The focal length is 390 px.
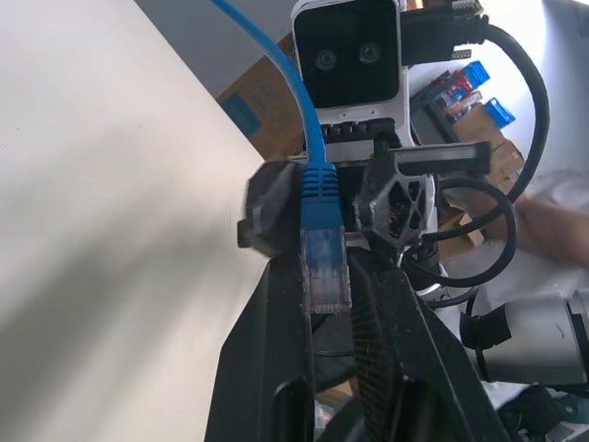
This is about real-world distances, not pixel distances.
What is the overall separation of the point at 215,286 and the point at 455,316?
0.219 metres

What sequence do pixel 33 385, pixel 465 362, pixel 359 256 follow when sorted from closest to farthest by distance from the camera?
pixel 465 362
pixel 359 256
pixel 33 385

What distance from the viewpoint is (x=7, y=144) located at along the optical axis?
0.810 feet

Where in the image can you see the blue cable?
[324,266]

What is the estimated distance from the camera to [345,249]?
9.2cm

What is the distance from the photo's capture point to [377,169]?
0.361 ft

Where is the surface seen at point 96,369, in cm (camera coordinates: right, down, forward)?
(-11.1, 8.4, 21.6)

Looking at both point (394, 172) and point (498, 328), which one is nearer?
point (394, 172)

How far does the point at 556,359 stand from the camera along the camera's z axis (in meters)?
0.275

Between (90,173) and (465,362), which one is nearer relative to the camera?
(465,362)

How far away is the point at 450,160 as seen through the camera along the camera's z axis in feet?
0.400

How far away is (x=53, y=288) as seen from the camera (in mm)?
221

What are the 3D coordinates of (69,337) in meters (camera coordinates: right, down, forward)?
(-0.125, 0.065, 0.213)

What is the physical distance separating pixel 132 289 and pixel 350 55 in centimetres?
21.0

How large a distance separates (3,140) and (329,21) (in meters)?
0.219

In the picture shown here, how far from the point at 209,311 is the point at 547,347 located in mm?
262

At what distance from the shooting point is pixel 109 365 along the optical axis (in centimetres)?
22.5

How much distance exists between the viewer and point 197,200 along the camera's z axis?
425 mm
